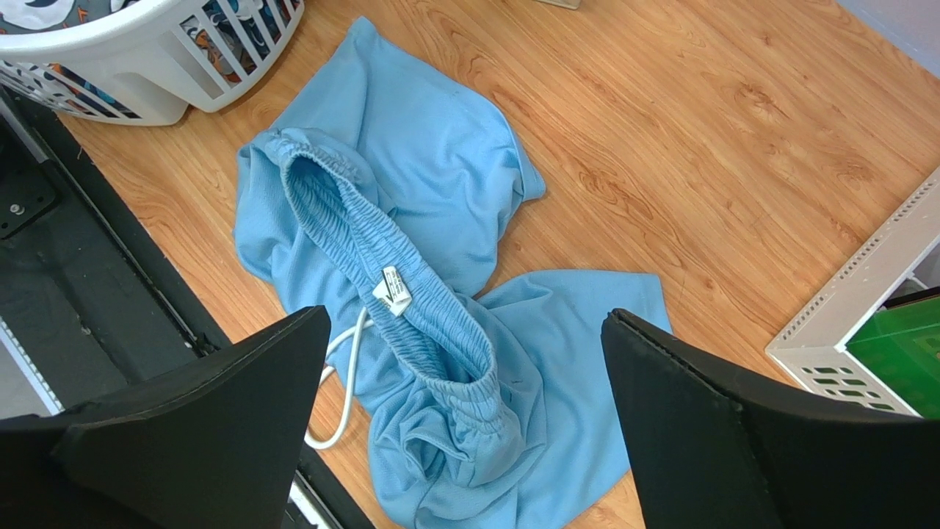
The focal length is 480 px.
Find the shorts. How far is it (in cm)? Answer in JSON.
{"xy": [441, 198], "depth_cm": 46.7}
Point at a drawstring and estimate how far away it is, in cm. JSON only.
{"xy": [349, 386], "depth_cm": 40.5}
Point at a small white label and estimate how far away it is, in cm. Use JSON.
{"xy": [392, 289], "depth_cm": 39.2}
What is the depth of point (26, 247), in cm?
46.3
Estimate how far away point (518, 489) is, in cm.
39.1
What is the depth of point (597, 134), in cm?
48.1
